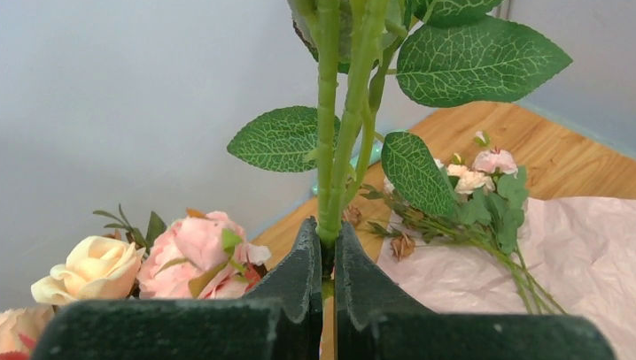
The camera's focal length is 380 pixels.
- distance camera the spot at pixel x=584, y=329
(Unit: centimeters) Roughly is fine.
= 3
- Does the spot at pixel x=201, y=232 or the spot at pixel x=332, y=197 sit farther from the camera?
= spot at pixel x=201, y=232
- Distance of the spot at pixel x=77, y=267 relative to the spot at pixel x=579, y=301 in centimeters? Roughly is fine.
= 64
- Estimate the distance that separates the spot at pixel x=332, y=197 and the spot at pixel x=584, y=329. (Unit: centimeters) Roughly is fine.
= 8
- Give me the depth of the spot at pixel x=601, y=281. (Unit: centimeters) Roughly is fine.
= 57
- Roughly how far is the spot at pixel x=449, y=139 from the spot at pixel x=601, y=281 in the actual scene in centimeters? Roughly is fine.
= 39
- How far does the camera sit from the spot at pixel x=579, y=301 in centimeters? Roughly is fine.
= 55
